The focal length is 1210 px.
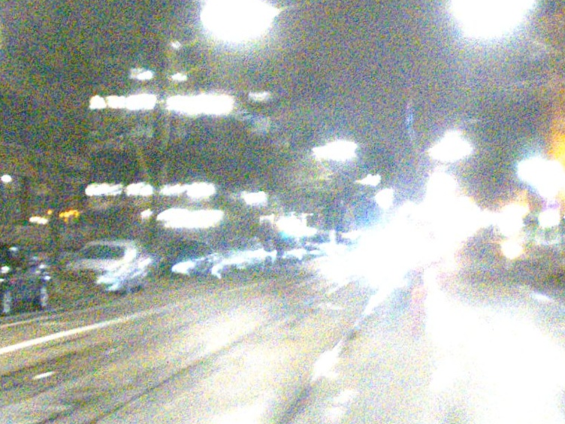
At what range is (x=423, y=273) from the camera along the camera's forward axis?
78.1 metres

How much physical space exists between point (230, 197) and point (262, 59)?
678cm

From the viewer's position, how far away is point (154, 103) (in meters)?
42.9

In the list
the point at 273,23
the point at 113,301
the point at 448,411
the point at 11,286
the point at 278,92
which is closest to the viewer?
the point at 448,411

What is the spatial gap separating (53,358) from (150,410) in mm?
5984

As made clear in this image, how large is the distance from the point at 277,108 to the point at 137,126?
17783 millimetres

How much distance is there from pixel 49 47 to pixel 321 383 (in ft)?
66.1

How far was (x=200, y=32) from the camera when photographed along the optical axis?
3908 cm

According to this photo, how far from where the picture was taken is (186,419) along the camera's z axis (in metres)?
10.8

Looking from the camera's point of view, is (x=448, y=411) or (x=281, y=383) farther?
(x=281, y=383)

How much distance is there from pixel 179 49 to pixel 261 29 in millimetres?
4907

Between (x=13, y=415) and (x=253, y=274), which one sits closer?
(x=13, y=415)

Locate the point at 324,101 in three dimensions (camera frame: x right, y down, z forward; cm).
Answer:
(203, -498, 5765)

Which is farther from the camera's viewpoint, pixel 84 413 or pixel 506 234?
pixel 506 234

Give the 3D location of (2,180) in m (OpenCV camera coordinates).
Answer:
(-14.46, -1.55, 66.07)

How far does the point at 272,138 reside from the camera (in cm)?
6707

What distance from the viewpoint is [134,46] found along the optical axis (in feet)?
130

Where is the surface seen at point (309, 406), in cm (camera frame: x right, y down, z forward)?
(26, 181, 1192)

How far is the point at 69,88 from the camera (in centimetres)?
3204

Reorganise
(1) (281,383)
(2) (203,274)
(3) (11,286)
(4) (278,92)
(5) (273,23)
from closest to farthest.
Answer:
(1) (281,383)
(3) (11,286)
(5) (273,23)
(2) (203,274)
(4) (278,92)

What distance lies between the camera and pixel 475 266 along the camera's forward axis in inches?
2548

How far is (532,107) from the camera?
46.0 metres

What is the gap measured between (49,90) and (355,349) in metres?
17.0
